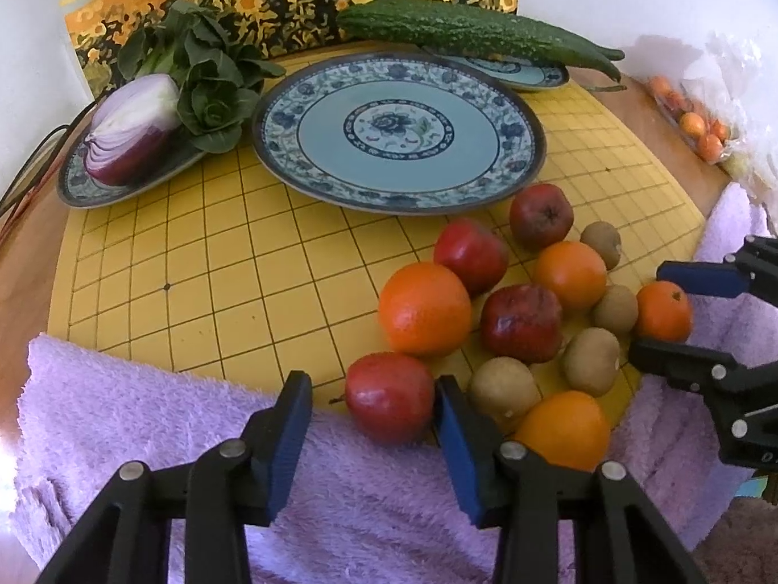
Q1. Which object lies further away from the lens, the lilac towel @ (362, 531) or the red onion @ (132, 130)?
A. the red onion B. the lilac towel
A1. A.

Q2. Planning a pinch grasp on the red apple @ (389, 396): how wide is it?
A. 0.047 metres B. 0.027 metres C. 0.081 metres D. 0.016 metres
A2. B.

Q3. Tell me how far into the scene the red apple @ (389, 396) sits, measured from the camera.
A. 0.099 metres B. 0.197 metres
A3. A.

